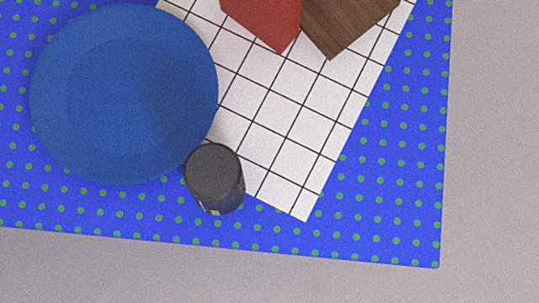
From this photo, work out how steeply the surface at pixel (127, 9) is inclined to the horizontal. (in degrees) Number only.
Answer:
20
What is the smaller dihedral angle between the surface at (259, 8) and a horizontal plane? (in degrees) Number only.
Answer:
90
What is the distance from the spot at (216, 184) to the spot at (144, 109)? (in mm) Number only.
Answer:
196
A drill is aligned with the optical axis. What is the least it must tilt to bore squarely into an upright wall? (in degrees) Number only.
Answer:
77
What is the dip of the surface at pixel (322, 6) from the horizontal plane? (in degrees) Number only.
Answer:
0
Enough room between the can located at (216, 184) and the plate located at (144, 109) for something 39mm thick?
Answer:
no
